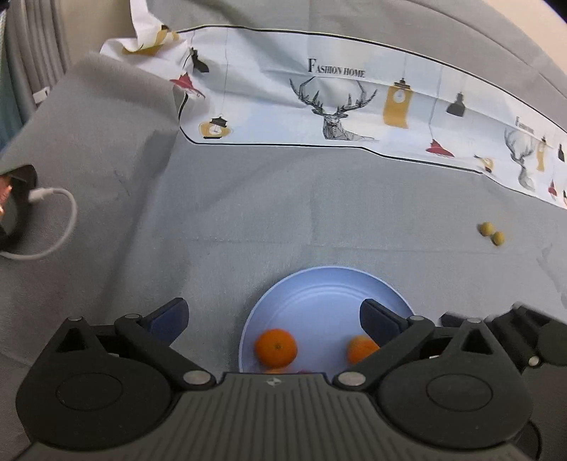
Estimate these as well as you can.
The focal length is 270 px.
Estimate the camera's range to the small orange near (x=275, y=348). 21.3 cm
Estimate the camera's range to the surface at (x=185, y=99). 32.1 cm
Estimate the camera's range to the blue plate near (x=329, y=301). 26.8 cm
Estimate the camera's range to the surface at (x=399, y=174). 42.0 cm
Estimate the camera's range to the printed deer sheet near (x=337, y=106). 49.4 cm
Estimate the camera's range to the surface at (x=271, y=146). 42.8 cm
